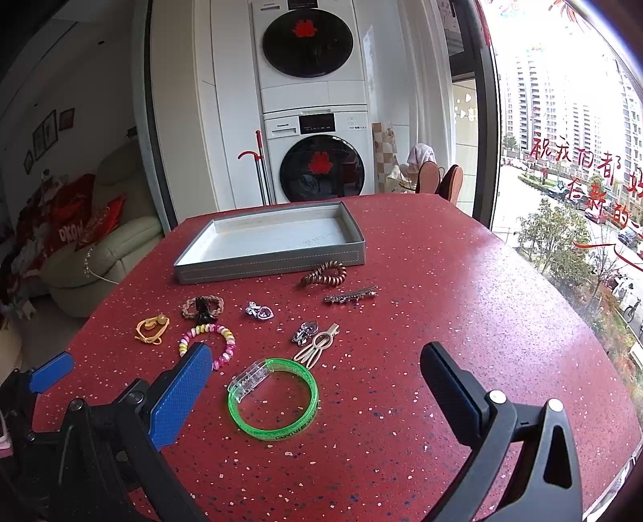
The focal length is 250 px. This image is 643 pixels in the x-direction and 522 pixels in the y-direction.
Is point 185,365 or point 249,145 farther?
point 249,145

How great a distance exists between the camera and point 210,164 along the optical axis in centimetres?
107.1

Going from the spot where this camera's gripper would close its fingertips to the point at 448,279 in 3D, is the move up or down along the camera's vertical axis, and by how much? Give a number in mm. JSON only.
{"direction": "up", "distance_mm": 30}

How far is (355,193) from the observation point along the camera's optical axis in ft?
4.712

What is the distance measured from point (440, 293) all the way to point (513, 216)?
1561 millimetres

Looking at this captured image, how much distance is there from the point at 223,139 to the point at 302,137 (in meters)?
0.478

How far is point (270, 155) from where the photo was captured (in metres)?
1.313

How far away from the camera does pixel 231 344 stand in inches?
9.41

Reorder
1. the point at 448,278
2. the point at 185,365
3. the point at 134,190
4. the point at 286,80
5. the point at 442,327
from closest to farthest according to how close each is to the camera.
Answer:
the point at 185,365 < the point at 442,327 < the point at 448,278 < the point at 286,80 < the point at 134,190

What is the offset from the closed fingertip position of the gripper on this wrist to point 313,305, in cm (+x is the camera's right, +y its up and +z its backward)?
(-0.3, -0.1, -16.4)

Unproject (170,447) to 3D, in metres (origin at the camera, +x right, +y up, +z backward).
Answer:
(-0.122, -0.146, -0.144)

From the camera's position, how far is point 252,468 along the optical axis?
13.5cm

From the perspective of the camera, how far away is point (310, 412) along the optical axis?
0.541 ft

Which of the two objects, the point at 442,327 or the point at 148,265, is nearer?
the point at 442,327

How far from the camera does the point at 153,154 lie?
3.247 feet

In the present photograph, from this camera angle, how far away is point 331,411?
176mm

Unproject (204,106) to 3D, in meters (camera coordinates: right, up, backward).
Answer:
(-0.560, 0.850, -0.948)

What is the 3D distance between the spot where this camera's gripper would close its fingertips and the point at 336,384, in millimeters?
92

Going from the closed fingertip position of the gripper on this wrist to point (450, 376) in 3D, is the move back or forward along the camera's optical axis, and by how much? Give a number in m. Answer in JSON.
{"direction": "back", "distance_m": 0.053}

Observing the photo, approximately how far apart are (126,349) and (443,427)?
0.360 meters

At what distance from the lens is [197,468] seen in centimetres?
13.1

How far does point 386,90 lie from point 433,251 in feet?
4.614

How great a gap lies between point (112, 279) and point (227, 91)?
120.0cm

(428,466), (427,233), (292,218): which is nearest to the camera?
(428,466)

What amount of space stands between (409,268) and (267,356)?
0.750 feet

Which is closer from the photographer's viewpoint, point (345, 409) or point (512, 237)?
point (345, 409)

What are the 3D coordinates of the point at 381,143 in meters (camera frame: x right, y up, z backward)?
(0.411, 0.806, -1.334)
